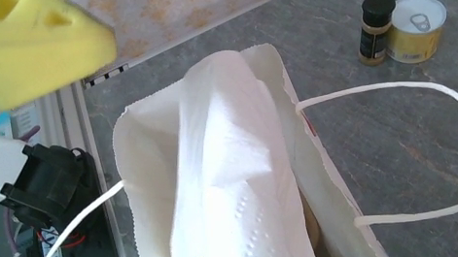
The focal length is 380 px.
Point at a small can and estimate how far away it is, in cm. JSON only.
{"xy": [419, 15], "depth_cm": 52.3}
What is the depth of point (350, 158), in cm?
49.8
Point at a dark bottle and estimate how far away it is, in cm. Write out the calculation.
Position in the image: (378, 5)
Edges: (361, 26), (387, 31)
Size in pixels = √((387 − 361)² + (31 − 26)²) = 26 px
Real size ≈ 3.4 cm
Depth = focal length × real size ÷ size in pixels = 380 × 3.4 ÷ 26 = 49.7 cm
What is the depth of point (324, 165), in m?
0.24
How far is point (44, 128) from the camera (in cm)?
64.5
